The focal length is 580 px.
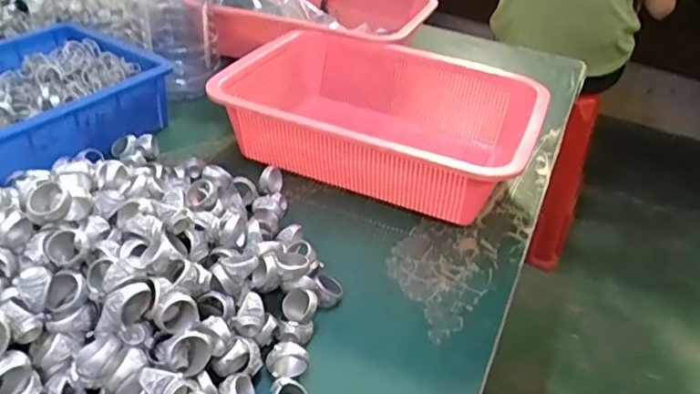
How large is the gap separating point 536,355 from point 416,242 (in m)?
0.939

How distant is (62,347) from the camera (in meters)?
0.336

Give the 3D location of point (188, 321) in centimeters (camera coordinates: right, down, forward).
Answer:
(-10.0, 7.7, 35.5)

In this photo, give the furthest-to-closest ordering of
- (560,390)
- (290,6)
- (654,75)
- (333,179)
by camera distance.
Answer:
(654,75)
(560,390)
(290,6)
(333,179)

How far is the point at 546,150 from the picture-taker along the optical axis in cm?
65.1

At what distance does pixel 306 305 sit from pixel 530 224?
9.86 inches

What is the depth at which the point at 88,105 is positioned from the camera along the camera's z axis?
534 millimetres

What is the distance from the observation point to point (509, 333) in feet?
4.422

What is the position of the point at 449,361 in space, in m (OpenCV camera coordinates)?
(0.070, 0.115, 0.404)

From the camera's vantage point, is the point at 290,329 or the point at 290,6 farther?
the point at 290,6

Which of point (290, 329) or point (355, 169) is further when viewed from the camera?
point (355, 169)

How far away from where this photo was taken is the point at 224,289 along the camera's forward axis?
39.0 cm

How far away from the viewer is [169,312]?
0.353 metres

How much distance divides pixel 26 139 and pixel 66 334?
22.7 cm

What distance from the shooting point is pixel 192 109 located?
2.199 ft

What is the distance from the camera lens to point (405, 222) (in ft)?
1.725

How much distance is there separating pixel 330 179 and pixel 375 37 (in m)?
0.213

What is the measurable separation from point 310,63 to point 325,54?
2.0 centimetres

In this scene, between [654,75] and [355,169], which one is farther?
[654,75]

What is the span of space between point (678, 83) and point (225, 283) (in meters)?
2.092

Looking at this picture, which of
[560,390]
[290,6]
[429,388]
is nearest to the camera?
[429,388]

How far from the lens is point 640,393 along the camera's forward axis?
128.9 cm

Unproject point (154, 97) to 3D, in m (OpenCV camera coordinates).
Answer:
(-0.200, -0.102, 0.589)
